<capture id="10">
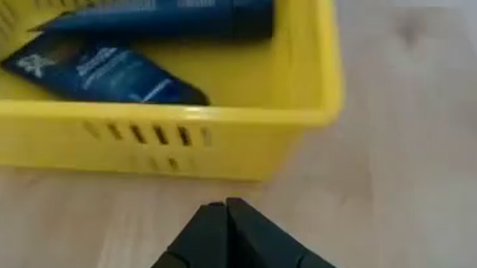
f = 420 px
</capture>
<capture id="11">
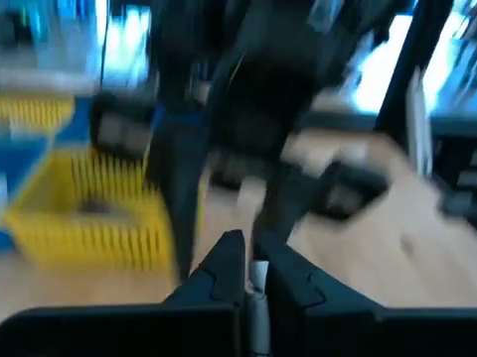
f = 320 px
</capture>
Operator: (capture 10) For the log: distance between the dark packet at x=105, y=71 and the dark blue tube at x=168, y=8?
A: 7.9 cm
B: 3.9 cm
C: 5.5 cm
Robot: B: 3.9 cm
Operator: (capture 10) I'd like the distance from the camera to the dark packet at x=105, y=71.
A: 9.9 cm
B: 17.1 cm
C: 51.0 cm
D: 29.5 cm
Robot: B: 17.1 cm
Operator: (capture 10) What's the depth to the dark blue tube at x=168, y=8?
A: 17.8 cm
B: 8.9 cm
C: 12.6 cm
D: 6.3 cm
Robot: A: 17.8 cm
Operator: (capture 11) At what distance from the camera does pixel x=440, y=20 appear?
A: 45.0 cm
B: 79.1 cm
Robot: A: 45.0 cm
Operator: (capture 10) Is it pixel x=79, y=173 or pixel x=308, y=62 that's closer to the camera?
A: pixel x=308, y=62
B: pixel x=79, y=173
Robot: A: pixel x=308, y=62
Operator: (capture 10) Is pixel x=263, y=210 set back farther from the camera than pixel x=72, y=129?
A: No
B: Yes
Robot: B: Yes
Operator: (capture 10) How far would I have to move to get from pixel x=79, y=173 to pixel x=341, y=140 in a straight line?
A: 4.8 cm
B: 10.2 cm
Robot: B: 10.2 cm
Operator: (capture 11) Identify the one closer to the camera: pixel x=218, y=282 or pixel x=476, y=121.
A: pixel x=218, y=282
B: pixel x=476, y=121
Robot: A: pixel x=218, y=282
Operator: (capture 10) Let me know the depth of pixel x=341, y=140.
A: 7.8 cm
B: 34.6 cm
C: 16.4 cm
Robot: C: 16.4 cm
